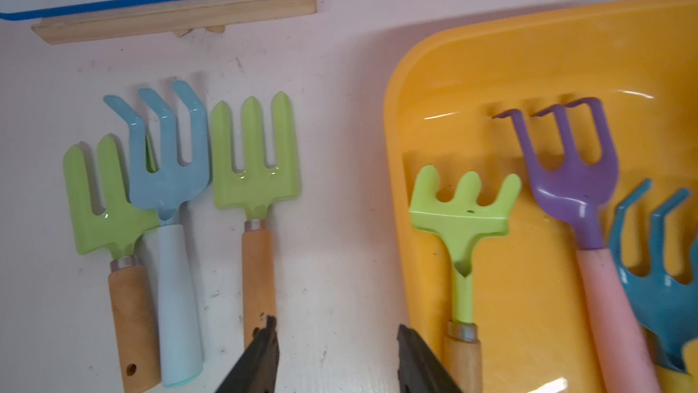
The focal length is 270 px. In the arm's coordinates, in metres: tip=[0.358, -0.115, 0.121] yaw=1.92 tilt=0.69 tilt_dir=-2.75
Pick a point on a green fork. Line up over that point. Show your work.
Green fork: pixel (250, 189)
Where the gripper would land: (340, 297)
Error right in the image ≈ -0.071 m
Error up in the image ≈ 0.078 m
Image right, in the arm's axes = (cos(yaw), sin(yaw)) = (cos(1.92), sin(1.92)) = (-0.342, 0.940)
Image up, in the arm's axes = (-sin(yaw), cos(yaw)) = (-0.940, -0.342)
Move = error right * image right + error up * image up = -0.071 * (-0.342, 0.940) + 0.078 * (-0.940, -0.342) = (-0.049, -0.093) m
Goal = tip + move = (0.358, -0.115) + (-0.049, -0.093) = (0.309, -0.208) m
Length of the move = sqrt((-0.049)^2 + (-0.093)^2) = 0.105 m
Lined up before the move (within 0.02 m)? 0.105 >= 0.02, so no
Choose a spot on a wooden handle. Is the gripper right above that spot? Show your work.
Wooden handle: pixel (135, 330)
Where the gripper would land: (340, 297)
Error right in the image ≈ -0.140 m
Error up in the image ≈ -0.017 m
Image right, in the arm's axes = (cos(yaw), sin(yaw)) = (cos(1.92), sin(1.92)) = (-0.342, 0.940)
Image up, in the arm's axes = (-sin(yaw), cos(yaw)) = (-0.940, -0.342)
Move = error right * image right + error up * image up = -0.140 * (-0.342, 0.940) + (-0.017) * (-0.940, -0.342) = (0.064, -0.126) m
Goal = tip + move = (0.358, -0.115) + (0.064, -0.126) = (0.422, -0.241) m
Length of the move = sqrt(0.064^2 + (-0.126)^2) = 0.141 m
Lined up (within 0.02 m)? 0.141 >= 0.02, so no
